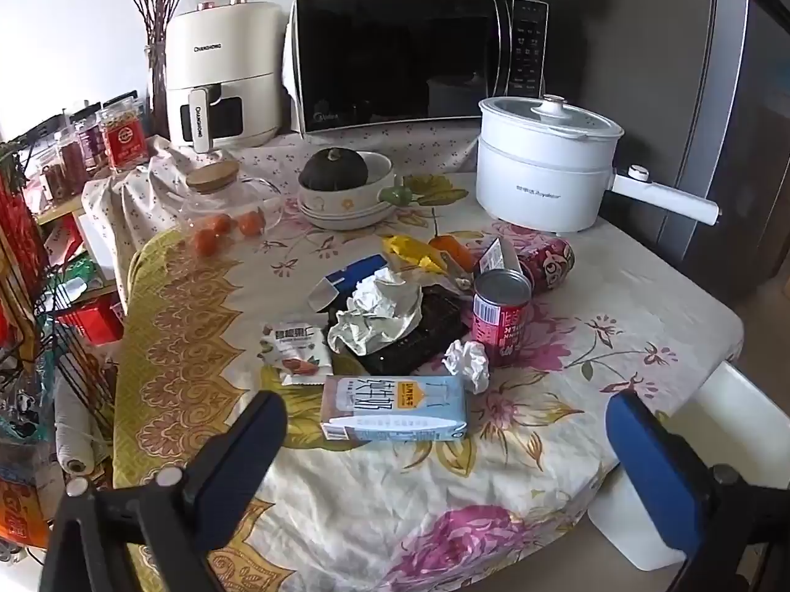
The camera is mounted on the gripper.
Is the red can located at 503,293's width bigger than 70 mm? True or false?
False.

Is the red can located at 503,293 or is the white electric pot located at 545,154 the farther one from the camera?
The white electric pot.

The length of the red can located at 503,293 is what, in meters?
0.092 m.

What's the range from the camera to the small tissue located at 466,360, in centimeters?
33.0 cm.

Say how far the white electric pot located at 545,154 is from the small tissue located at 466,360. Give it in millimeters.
316 mm.

